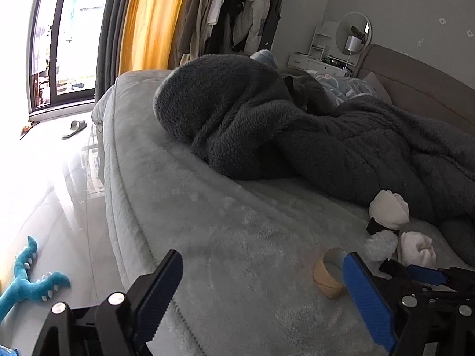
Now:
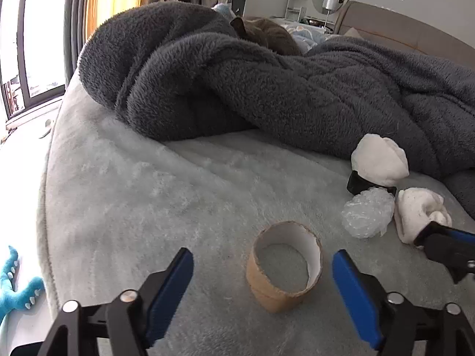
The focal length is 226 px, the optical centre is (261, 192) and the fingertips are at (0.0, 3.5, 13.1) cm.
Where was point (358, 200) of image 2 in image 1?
[375, 237]
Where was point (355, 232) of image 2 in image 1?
[372, 258]
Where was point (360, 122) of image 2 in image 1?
[378, 180]
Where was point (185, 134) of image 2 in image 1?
[252, 176]
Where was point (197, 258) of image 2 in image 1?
[285, 266]
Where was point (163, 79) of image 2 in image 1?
[250, 136]
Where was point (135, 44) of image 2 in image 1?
[219, 95]
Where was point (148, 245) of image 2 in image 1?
[253, 257]
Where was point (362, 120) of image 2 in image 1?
[380, 178]
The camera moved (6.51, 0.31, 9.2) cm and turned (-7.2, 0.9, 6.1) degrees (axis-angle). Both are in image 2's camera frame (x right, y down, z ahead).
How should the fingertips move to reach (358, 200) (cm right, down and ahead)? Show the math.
Match in image 1: (375, 237)
Lens distortion: too large to triangulate
Depth ≈ 17.0 cm
Right of the camera ≈ 7.7 cm
Down from the camera ≈ 0.6 cm
From the fingertips = (right, down, depth) - fingertips = (7.7, 0.6, 17.0) - (0.0, 3.5, 13.1) = (7.7, -2.9, 3.9) cm
Between the fingers? no
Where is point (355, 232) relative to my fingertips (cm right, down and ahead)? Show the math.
Match in image 1: (372, 258)
Lens distortion: too large to triangulate
Depth ≈ 16.4 cm
Right of the camera ≈ 7.4 cm
Down from the camera ≈ 3.2 cm
From the fingertips = (right, down, depth) - fingertips = (7.4, 3.2, 16.4) - (0.0, 3.5, 13.1) = (7.4, -0.3, 3.3) cm
Between the fingers? no
